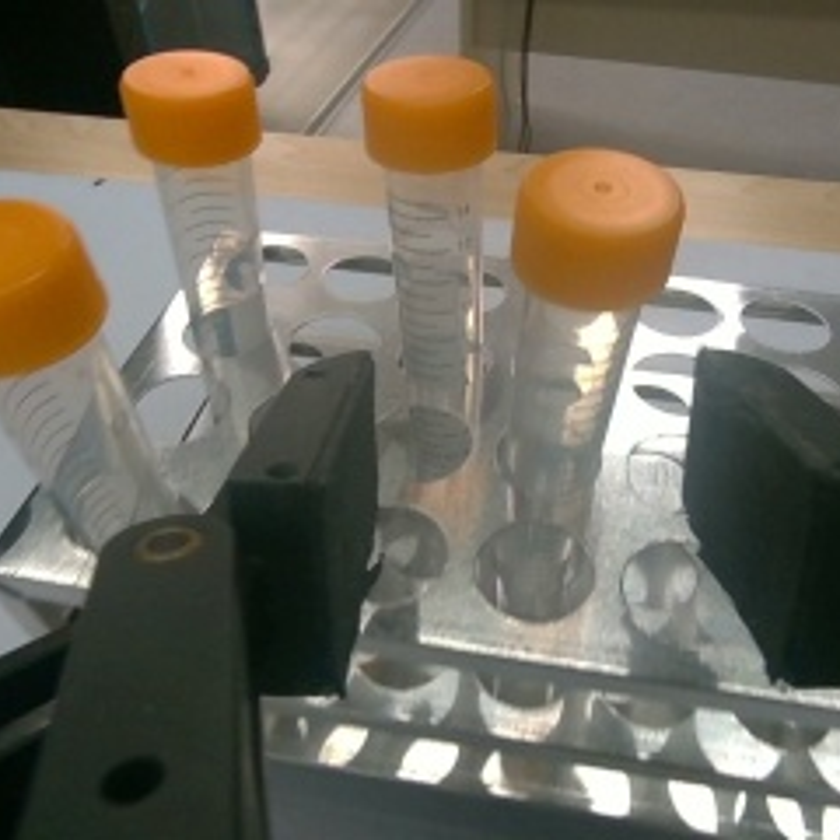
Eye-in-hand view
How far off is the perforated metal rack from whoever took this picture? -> approximately 103 millimeters
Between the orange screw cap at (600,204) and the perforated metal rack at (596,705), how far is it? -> approximately 66 millimeters
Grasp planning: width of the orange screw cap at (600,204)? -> approximately 20 millimeters
